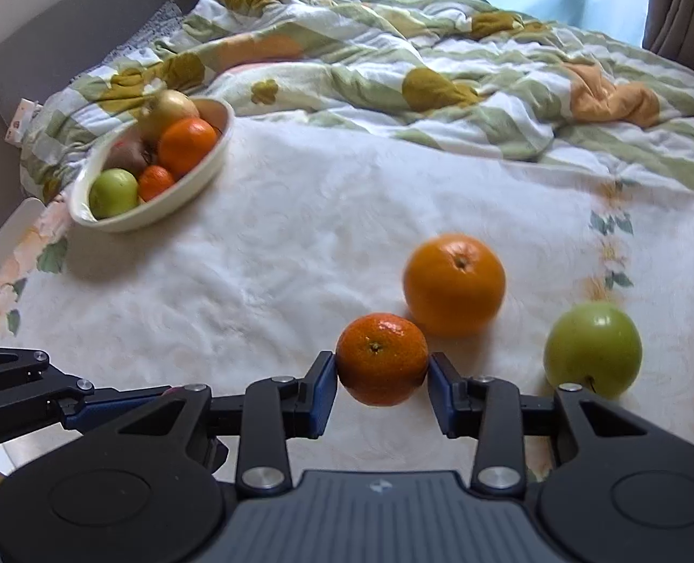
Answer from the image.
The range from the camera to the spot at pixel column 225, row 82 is 0.81 meters.
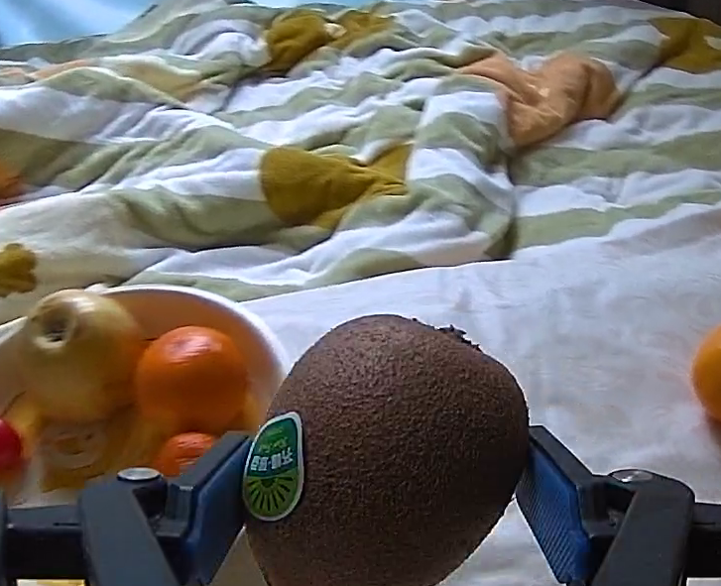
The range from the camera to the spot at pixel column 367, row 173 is 0.79 meters.
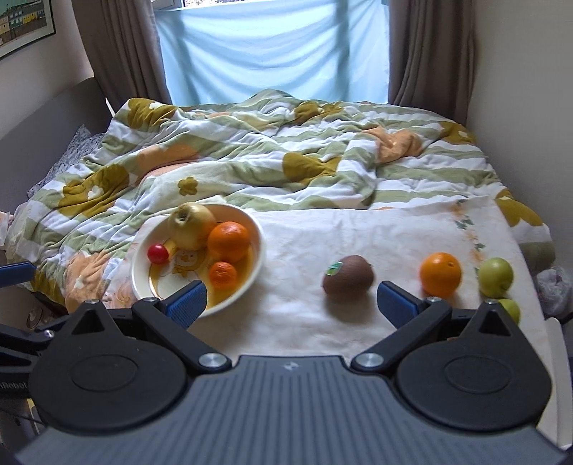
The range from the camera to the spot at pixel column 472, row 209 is 0.38 meters.
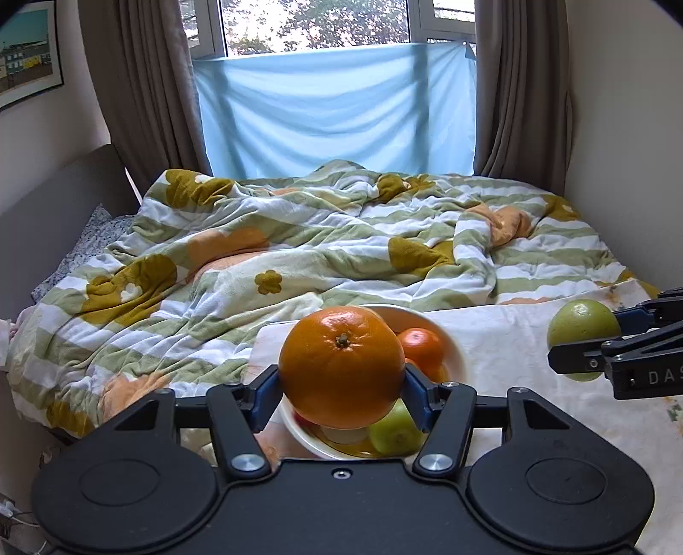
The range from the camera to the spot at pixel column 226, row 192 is 0.91 meters.
